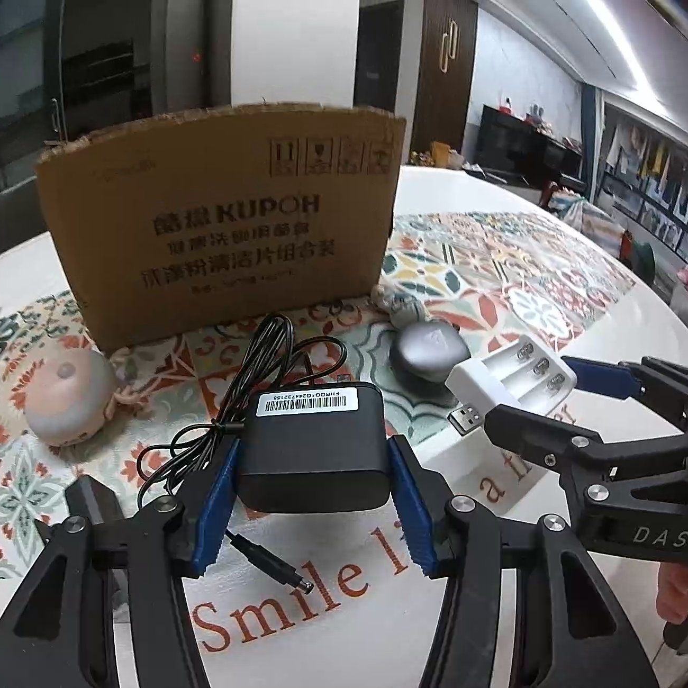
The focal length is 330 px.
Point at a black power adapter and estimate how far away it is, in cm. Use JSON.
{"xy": [315, 450], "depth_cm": 9.7}
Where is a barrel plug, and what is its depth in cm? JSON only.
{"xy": [272, 561], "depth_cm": 9.9}
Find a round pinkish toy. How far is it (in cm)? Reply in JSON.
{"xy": [71, 397], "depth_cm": 14.5}
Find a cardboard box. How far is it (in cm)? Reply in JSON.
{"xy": [222, 228], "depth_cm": 17.4}
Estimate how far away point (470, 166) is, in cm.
225.2
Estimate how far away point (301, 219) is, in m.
0.189
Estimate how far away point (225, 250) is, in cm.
18.6
